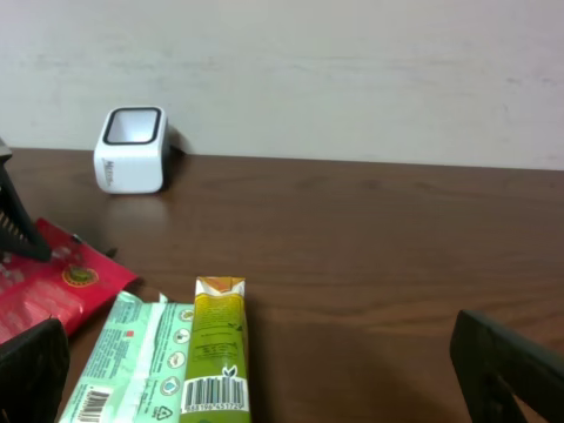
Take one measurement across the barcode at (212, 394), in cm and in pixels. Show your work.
True span ≈ 3.5 cm
Endpoints: (184, 395), (247, 393)
Span in pixels = sqrt((247 - 184)^2 + (395 - 393)^2) = 63 px
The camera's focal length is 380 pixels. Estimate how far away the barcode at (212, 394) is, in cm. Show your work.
Depth = focal length * true span / span in pixels = 380 * 3.5 / 63 = 21.1 cm
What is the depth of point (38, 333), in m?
0.083
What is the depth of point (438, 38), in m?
0.501
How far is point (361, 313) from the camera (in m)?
0.329
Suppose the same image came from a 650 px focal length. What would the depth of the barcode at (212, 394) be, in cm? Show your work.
Depth = focal length * true span / span in pixels = 650 * 3.5 / 63 = 36.1 cm
